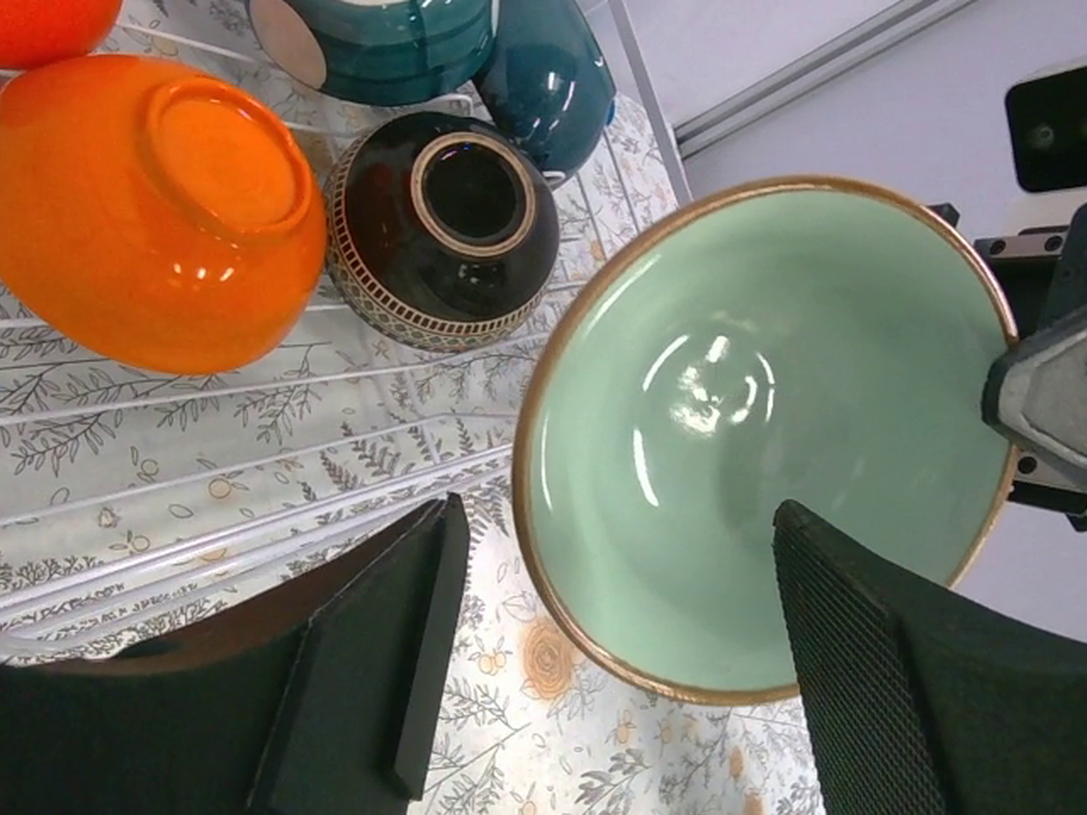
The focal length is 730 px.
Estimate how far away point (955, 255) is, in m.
0.156
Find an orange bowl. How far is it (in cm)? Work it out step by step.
Location: (138, 196)
Endpoints: (79, 344), (197, 71)
Span in the image = sqrt((197 - 79)^2 + (344 - 71)^2) = 297 px
Actual span: about 9.7 cm
Distance from the camera = focal length * actual span / span in the image = 730 * 9.7 / 297 = 23.8 cm
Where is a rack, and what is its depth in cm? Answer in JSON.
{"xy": [124, 493], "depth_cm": 25.9}
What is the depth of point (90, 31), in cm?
25.5
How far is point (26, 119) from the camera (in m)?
0.217
